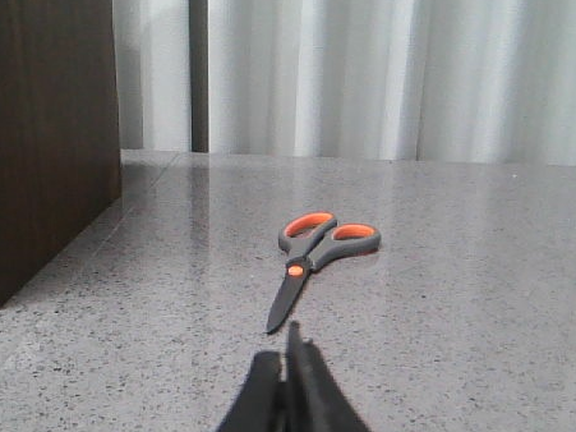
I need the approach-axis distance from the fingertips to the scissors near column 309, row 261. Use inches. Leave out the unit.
12.5
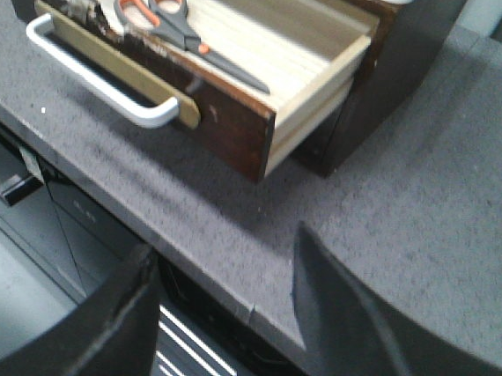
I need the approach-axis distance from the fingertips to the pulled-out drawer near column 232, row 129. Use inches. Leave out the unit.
8.0
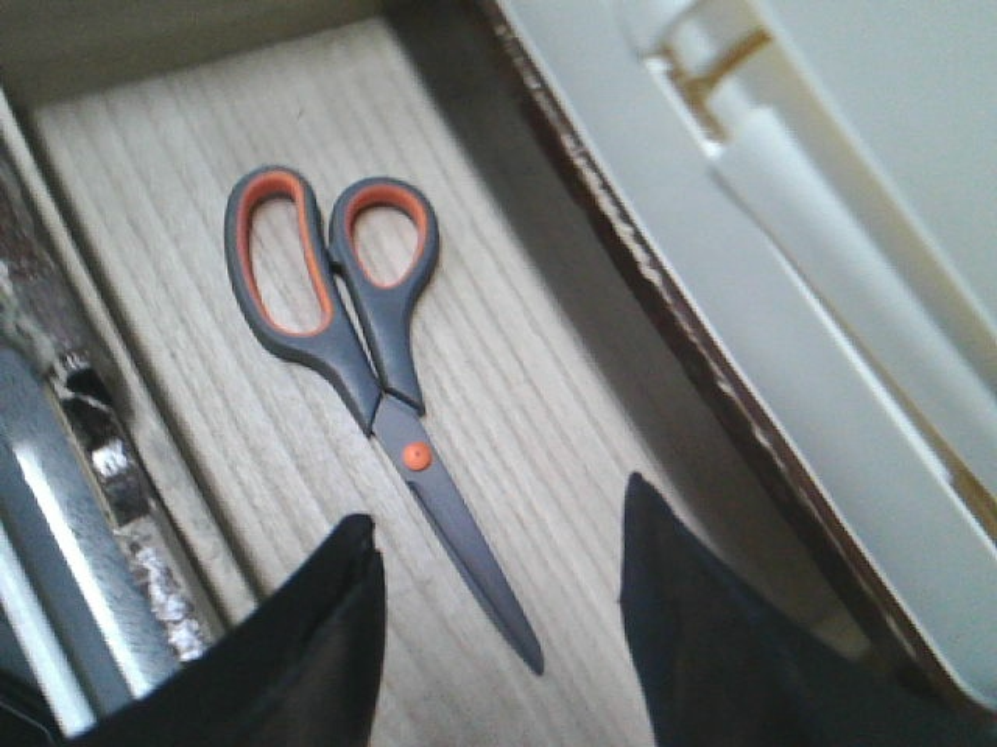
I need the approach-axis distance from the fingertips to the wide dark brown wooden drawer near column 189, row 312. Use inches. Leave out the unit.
6.0
